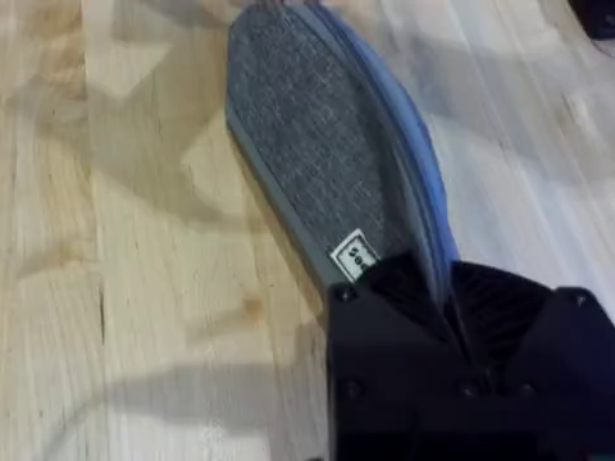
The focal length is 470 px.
Which sits closer to the camera, pixel (611,304) or pixel (525,145), in this frame? Answer in a sentence.
Pixel (611,304) is the nearer one.
Estimate depth: pixel (579,254). Tell me briefly.
Depth: 30 cm.
Say whether pixel (181,357) is located less than 13 cm from the camera that shot this. Return a boolean.
false
Measure how far pixel (579,254) and pixel (611,304) are from each other. Answer in a sentence.
That's roughly 4 cm.
For this image, determine the depth of pixel (565,242). Tell me briefly.
Estimated at 30 cm.
